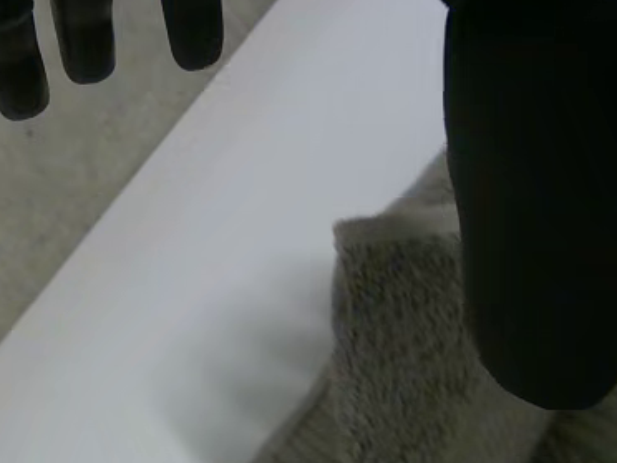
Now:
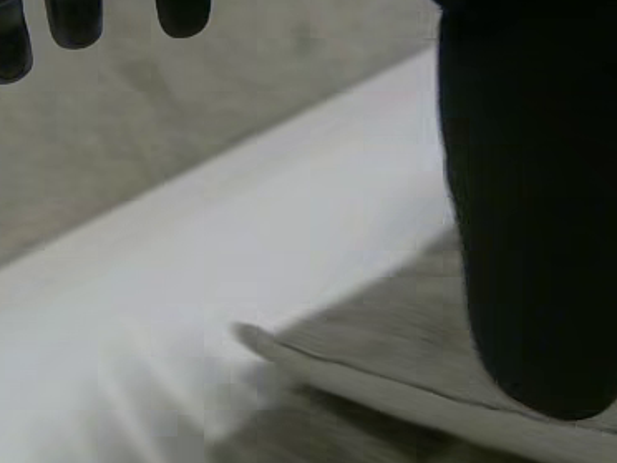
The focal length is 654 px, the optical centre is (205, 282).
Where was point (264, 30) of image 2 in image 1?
out of view
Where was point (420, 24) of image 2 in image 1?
out of view
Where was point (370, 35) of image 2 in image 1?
out of view
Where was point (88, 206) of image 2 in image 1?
[188, 85]
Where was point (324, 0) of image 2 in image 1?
out of view
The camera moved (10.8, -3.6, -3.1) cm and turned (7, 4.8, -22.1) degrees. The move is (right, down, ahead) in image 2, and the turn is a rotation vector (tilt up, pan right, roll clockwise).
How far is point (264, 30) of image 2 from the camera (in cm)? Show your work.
Same point in image 1: out of view, so can't triangulate
Estimated depth: about 68.9 cm
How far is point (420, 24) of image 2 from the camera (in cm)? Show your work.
Same point in image 1: out of view, so can't triangulate
Estimated depth: about 75.2 cm
